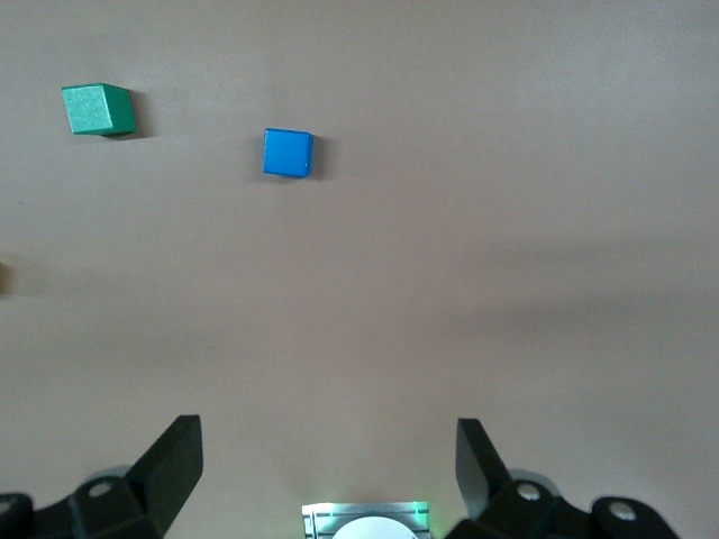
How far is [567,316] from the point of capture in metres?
0.579

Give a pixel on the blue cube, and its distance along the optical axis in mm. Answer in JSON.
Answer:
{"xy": [289, 154], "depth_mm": 488}

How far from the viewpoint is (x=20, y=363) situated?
0.612m

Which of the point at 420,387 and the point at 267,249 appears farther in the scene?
the point at 420,387

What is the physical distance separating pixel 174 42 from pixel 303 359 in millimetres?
426

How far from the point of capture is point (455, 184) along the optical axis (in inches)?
21.22

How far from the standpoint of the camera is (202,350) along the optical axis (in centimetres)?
60.2

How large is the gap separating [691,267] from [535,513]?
607mm

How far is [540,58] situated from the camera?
0.501 metres

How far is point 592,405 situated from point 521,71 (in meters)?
0.461

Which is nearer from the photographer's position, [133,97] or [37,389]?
[133,97]

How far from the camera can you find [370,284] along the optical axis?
57.3 centimetres

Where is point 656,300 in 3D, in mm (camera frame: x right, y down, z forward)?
(390, 39, 572)

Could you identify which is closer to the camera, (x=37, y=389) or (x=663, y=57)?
(x=663, y=57)

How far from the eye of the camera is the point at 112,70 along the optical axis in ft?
1.682

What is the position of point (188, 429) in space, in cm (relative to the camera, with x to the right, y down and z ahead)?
(-5.5, 5.0, 13.8)

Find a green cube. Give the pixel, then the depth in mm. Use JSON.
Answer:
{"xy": [99, 108], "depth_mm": 477}

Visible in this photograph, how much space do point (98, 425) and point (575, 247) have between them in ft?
2.351

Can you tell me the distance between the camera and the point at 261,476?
2.144ft
